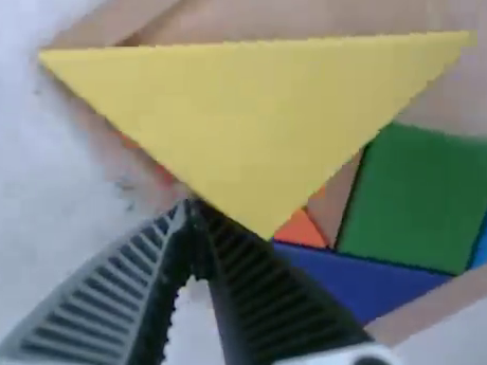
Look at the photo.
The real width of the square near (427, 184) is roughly 3.6 centimetres.
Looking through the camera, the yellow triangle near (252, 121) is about 11.8 centimetres away.
